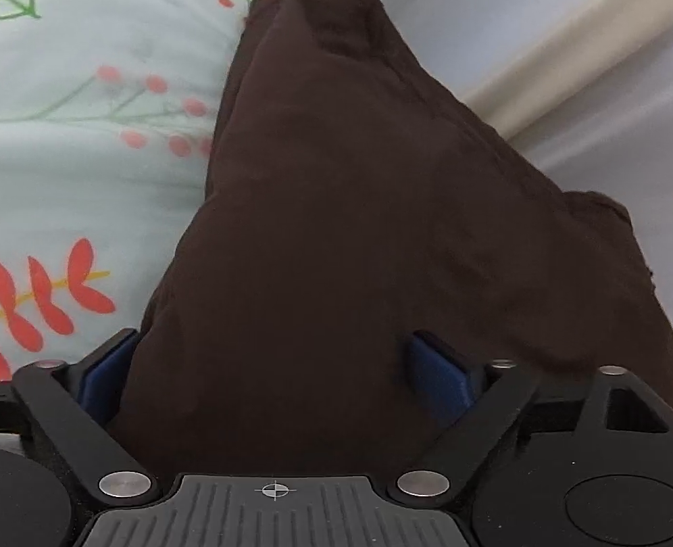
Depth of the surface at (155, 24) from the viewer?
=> 24.0 cm
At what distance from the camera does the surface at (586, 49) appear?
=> 36.0 cm
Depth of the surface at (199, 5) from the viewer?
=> 27.4 cm
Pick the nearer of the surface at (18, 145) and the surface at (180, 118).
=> the surface at (18, 145)
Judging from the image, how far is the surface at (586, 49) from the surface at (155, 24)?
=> 34.4 cm
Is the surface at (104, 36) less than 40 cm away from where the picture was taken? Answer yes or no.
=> yes
